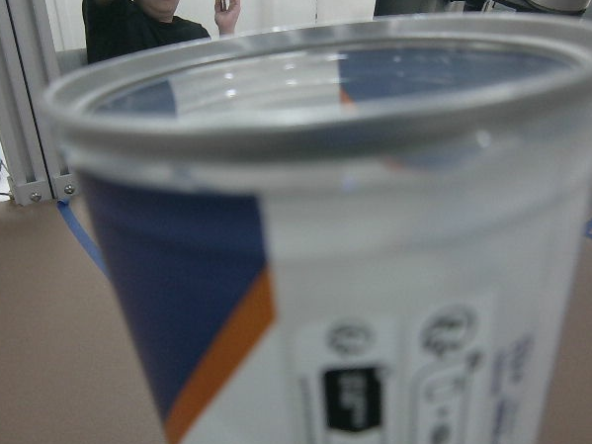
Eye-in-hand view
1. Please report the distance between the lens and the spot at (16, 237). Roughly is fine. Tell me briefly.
Estimated at 17 inches.
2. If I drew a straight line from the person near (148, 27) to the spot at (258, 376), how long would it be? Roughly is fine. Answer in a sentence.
I'd say 60 inches.
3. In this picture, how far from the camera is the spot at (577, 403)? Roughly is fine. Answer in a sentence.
It's 11 inches away.
